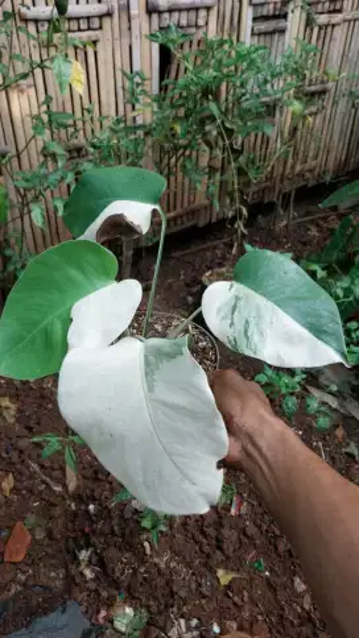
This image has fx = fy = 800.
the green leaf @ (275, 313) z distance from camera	30.4 in
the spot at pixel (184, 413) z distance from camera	26.5 in
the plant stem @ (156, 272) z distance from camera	33.1 in
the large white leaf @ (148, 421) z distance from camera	26.2 in
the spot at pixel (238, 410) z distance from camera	32.6 in
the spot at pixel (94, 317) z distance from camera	29.3 in
